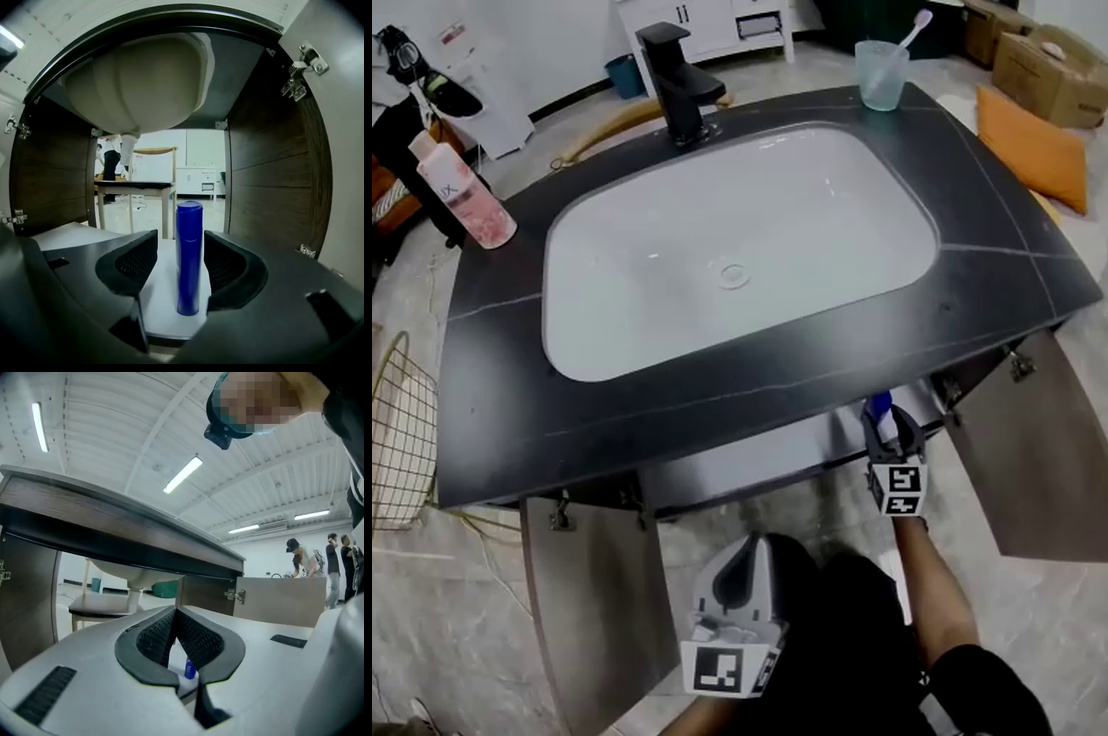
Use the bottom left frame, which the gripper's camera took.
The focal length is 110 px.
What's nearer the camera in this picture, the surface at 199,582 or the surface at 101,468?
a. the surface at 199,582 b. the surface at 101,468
a
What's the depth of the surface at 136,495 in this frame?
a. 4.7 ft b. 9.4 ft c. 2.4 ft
b
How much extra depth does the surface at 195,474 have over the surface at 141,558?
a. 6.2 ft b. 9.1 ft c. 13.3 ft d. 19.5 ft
a
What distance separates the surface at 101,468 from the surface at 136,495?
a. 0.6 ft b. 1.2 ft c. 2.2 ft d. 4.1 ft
d
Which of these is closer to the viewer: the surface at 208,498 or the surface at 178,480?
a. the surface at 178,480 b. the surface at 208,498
a
